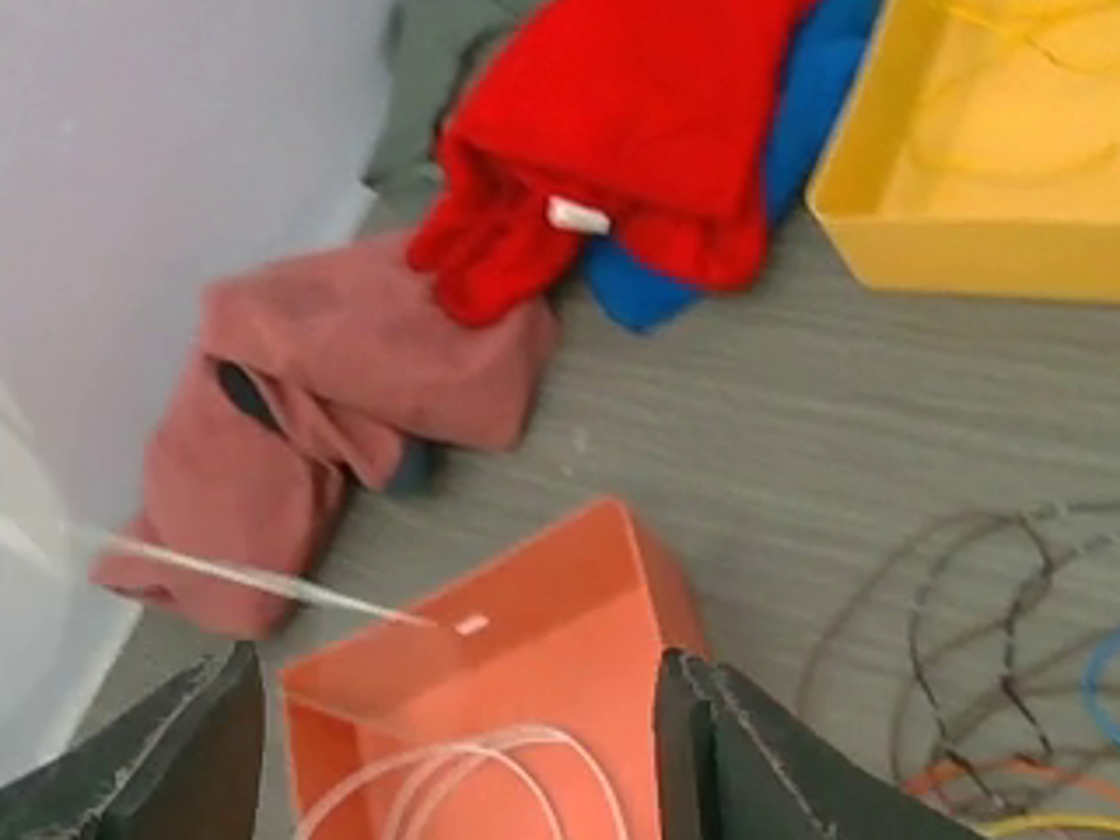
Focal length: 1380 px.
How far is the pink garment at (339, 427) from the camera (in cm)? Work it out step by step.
Real size: about 17.9 cm
Endpoints: (284, 571), (403, 261)
Size in the image = sqrt((403 - 284)^2 + (571 - 261)^2) = 332 px
Distance = focal length * real size / size in the image = 1380 * 17.9 / 332 = 74.4 cm
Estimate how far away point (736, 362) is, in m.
0.649
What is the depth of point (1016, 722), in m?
0.504
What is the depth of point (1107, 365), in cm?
54.7
